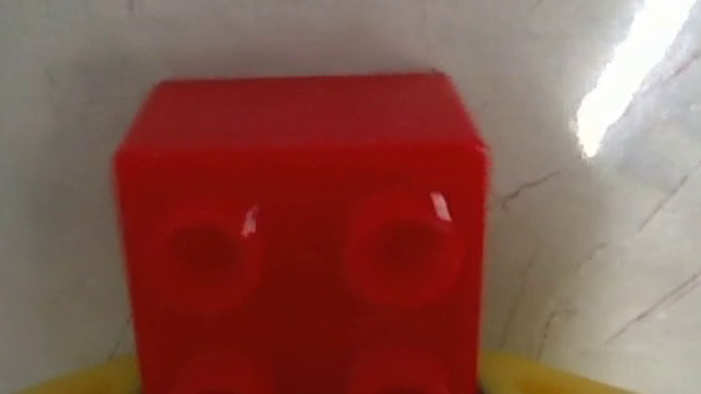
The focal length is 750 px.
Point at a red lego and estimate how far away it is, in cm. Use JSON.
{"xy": [305, 211], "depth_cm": 6.3}
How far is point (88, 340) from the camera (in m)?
0.091
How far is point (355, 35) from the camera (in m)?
0.077
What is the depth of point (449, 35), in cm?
7.7
